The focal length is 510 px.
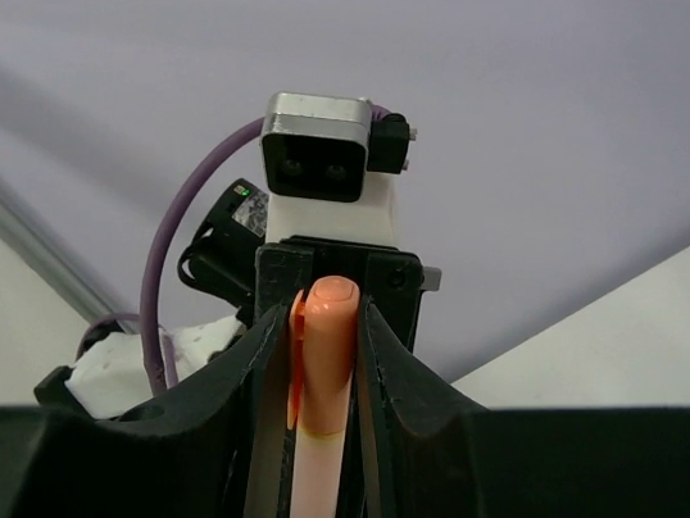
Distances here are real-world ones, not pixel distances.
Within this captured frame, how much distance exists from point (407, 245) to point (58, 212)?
46.0 centimetres

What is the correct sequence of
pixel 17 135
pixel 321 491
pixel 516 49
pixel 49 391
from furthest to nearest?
1. pixel 17 135
2. pixel 516 49
3. pixel 49 391
4. pixel 321 491

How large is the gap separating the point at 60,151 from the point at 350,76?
37.2 centimetres

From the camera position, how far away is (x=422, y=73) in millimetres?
567

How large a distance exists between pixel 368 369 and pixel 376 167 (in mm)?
128

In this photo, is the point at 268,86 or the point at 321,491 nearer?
the point at 321,491

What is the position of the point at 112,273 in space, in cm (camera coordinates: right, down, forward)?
(-31.9, 2.0, 69.0)

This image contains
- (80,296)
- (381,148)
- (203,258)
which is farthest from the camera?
(80,296)

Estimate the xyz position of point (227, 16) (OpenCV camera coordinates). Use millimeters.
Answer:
(-128, -266, 546)

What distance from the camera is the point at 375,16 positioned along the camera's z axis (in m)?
0.542

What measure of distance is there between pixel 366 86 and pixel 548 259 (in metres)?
0.321

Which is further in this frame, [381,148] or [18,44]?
[18,44]

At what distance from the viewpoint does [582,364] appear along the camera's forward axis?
0.562 m

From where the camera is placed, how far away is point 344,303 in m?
0.136

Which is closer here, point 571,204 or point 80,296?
point 571,204

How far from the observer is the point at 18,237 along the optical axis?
64.4 centimetres

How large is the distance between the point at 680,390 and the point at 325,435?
1.467ft

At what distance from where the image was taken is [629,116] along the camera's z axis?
1.889ft

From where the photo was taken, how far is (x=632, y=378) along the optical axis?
0.506m

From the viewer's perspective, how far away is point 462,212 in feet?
2.088

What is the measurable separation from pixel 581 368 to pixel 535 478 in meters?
0.592

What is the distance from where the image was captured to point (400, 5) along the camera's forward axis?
0.538m

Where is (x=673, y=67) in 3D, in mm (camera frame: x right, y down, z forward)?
(363, -211, 551)
